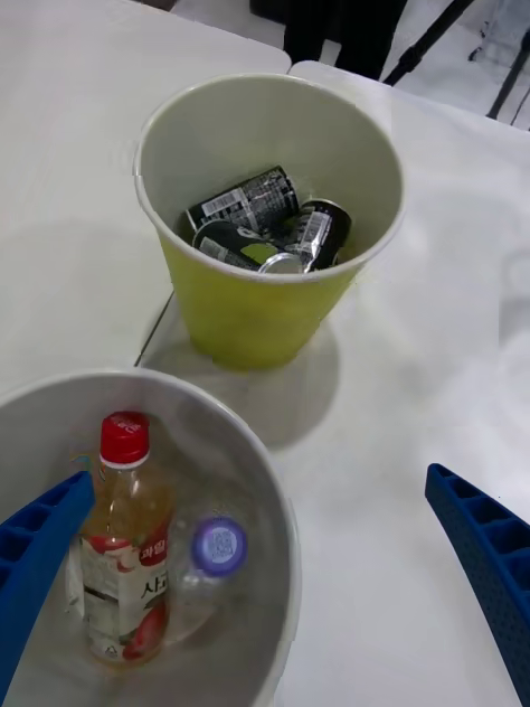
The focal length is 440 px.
Give me the range from the camera to the purple cap located at (217, 545). About 23.8 cm.
Report the point-to-point distance between the purple cap located at (217, 545) and the point at (355, 273). About 20.4 cm.
Which is nearest the camera out of the can located at (278, 262) and the point at (47, 133)? The can located at (278, 262).
